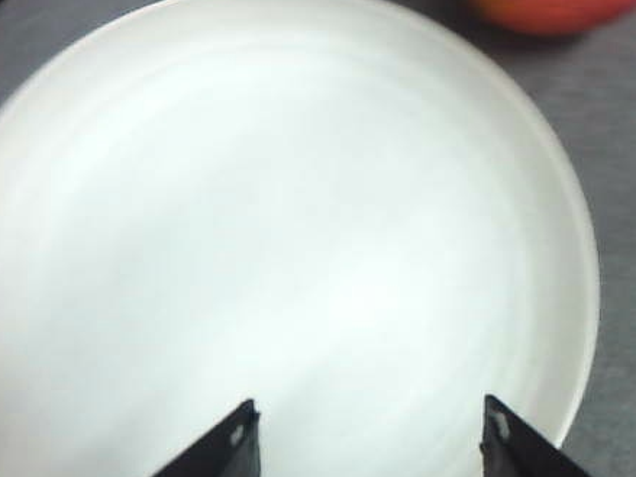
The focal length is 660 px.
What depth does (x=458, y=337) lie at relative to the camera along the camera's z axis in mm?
220

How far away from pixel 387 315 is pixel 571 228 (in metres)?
0.07

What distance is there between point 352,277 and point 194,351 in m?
0.06

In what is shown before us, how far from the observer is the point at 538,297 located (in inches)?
8.57

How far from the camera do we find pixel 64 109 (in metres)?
0.24

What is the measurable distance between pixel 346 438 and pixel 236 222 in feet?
0.28

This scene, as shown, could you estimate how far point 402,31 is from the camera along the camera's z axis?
236mm

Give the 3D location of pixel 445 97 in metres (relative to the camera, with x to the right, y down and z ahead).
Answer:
(0.046, -0.051, 0.238)

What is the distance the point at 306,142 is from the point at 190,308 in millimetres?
72

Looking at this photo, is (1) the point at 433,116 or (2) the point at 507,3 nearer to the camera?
(2) the point at 507,3

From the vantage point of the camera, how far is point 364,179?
23.9 cm

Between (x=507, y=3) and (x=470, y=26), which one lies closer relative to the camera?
(x=507, y=3)

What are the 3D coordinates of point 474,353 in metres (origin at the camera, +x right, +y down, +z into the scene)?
(0.053, 0.039, 0.217)

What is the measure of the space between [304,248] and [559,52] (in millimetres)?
125

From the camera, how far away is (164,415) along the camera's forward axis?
0.22m

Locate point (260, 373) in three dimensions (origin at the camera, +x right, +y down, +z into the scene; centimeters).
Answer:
(-1.9, 4.5, 22.1)

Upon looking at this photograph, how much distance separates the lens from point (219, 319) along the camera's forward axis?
228 millimetres

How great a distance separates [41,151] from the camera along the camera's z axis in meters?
0.23

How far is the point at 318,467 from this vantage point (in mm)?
211

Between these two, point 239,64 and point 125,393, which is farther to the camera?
point 239,64

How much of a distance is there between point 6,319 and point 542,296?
0.18m
